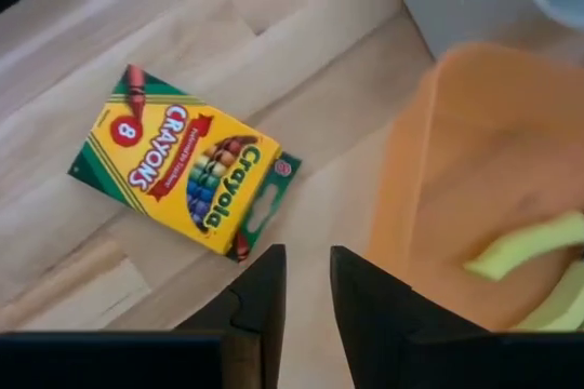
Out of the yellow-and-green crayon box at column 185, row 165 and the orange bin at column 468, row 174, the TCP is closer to the yellow-and-green crayon box.
